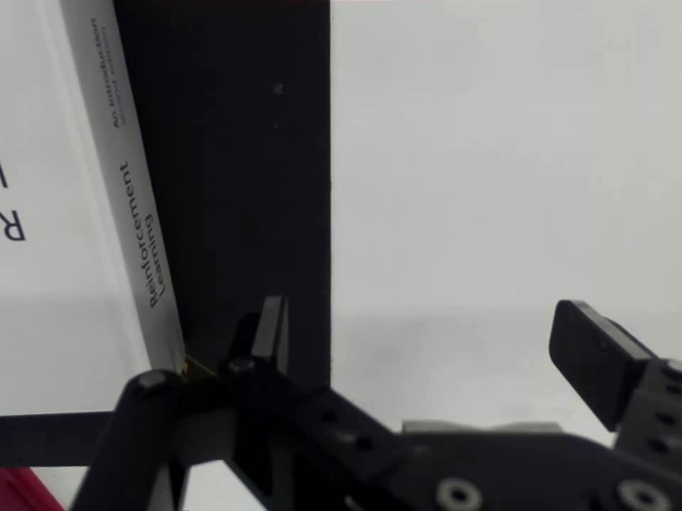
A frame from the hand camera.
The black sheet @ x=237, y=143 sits 194 mm from the camera.
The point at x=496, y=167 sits 204 mm from the camera.
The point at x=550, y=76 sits 189 mm from the camera.
